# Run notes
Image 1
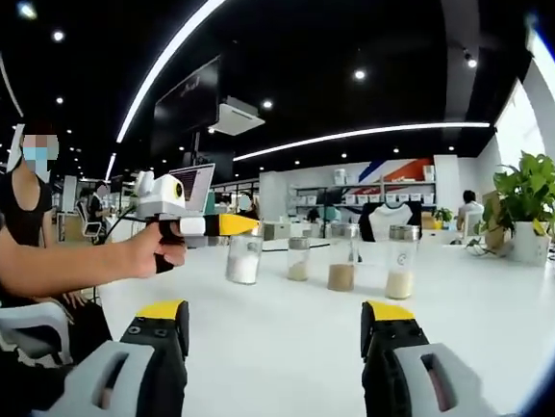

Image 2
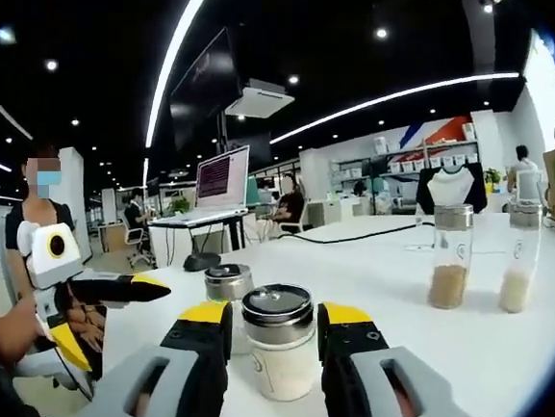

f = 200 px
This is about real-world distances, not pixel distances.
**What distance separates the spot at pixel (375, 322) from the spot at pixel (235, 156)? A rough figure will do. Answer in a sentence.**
The direct distance between the spot at pixel (375, 322) and the spot at pixel (235, 156) works out to 0.72 m.

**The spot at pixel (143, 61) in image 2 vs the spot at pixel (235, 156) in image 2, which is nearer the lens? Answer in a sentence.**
Looking at the spot at pixel (143, 61) in image 2 and the spot at pixel (235, 156) in image 2, the camera sits closer to the spot at pixel (235, 156) in image 2.

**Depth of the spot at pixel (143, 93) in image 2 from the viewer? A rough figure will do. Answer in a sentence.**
The picture puts the spot at pixel (143, 93) in image 2 at a depth of 2.40 m.

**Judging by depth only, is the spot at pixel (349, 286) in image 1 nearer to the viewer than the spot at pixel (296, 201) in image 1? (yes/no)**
Yes

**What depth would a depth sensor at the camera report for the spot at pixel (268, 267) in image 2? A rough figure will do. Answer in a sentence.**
The estimated depth of the spot at pixel (268, 267) in image 2 from the camera is 0.44 m.

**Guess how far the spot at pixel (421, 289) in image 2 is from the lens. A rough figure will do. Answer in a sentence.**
Judging by eye, the spot at pixel (421, 289) in image 2 is 0.22 m from the camera.

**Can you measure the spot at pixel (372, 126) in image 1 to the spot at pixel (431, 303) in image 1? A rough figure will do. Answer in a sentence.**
The distance from the spot at pixel (372, 126) in image 1 to the spot at pixel (431, 303) in image 1 is 4.42 m.

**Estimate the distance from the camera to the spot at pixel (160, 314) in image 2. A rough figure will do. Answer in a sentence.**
The estimated depth of the spot at pixel (160, 314) in image 2 from the camera is 0.23 m.

